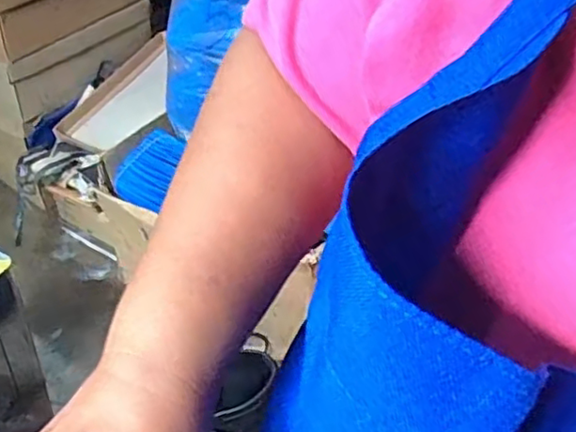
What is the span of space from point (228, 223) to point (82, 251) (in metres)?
0.846

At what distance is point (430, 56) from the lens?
7.92 inches

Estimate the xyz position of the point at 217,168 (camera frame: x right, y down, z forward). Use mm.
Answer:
(-35, -23, 305)

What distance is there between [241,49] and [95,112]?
0.829 m

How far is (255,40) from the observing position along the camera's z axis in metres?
0.322

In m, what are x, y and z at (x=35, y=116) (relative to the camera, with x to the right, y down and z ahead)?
(-0.426, -0.168, 1.021)

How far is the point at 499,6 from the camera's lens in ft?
0.617

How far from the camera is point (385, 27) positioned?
0.200 meters

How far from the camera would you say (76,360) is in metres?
0.887

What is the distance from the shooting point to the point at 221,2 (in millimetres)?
790

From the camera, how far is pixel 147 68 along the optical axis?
1157 millimetres

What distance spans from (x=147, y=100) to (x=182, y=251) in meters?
0.937

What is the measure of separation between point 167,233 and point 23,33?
80.5cm

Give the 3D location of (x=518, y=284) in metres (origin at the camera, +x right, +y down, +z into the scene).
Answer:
(0.052, 0.016, 0.165)

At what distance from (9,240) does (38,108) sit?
0.262m

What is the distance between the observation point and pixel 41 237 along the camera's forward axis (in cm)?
107.1

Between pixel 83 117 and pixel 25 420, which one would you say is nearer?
pixel 25 420

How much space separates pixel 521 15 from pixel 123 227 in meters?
0.800

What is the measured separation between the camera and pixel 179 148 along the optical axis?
34.61 inches
